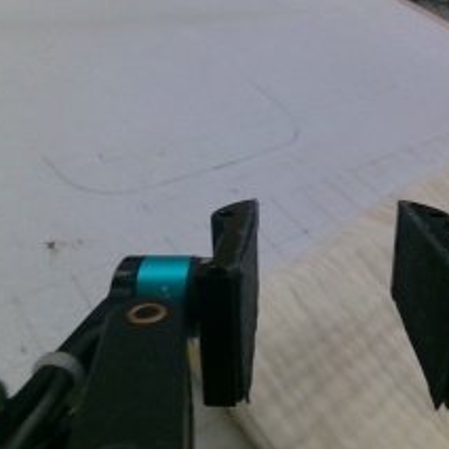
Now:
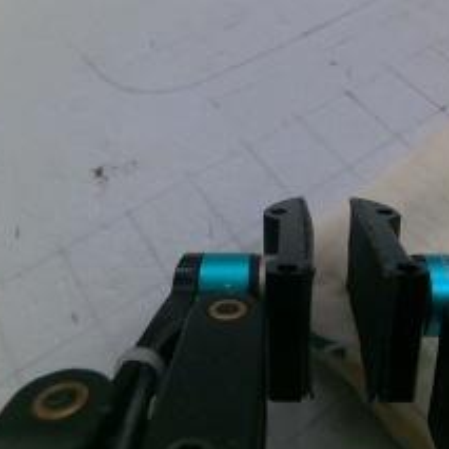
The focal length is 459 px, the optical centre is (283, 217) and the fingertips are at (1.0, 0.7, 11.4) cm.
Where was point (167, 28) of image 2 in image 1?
[113, 146]
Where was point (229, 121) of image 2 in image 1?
[156, 221]
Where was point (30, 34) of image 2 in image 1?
out of view
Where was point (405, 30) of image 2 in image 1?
[286, 175]
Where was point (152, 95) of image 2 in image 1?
[98, 194]
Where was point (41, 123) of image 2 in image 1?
[4, 202]
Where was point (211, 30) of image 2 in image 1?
[148, 154]
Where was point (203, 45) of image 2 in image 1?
[140, 163]
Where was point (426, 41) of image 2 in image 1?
[299, 185]
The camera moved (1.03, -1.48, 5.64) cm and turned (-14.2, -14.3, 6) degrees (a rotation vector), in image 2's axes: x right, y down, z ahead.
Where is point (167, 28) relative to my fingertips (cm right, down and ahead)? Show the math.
Same point in image 1: (113, 146)
Lens distortion: small
Corrected for the turn = (113, 146) rotated by (14.2, 14.3, -6) degrees = (216, 43)
Parallax in x = 216 - 167 = 49 px
Pixels from centre = 216 - 283 = -67 px
Depth = (focal length * move right - pixels from centre * move ahead) / parallax = (459 * 1.03 - (-67) * 5.64) / 49 = (472.77 - (-377.88)) / 49 = 850.65 / 49 = 17.4 cm
Right of the camera = (x - centre x) * depth / focal length = (167 - 283) * 17.4 / 459 = -4.4 cm
Down from the camera = (y - centre y) * depth / focal length = (28 - 217) * 17.4 / 459 = -7.2 cm
Offset = (right, down, depth) - fingertips = (-4.4, -7.2, 17.4) - (1.0, 0.7, 11.4) = (-5.4, -7.9, 6.0) cm
Would the fingertips close on that exact spot? no
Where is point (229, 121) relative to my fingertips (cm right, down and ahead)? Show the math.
Same point in image 1: (156, 221)
Lens distortion: small
Corrected for the turn = (156, 221) rotated by (14.2, 14.3, -6) degrees = (267, 114)
Parallax in x = 267 - 229 = 38 px
Pixels from centre = 267 - 283 = -16 px
Depth = (focal length * move right - pixels from centre * move ahead) / parallax = (459 * 1.03 - (-16) * 5.64) / 38 = (472.77 - (-90.24)) / 38 = 563.01 / 38 = 14.8 cm
Right of the camera = (x - centre x) * depth / focal length = (229 - 283) * 14.8 / 459 = -1.7 cm
Down from the camera = (y - centre y) * depth / focal length = (121 - 217) * 14.8 / 459 = -3.1 cm
Offset = (right, down, depth) - fingertips = (-1.7, -3.1, 14.8) - (1.0, 0.7, 11.4) = (-2.7, -3.8, 3.4) cm
Would the fingertips close on that exact spot? no
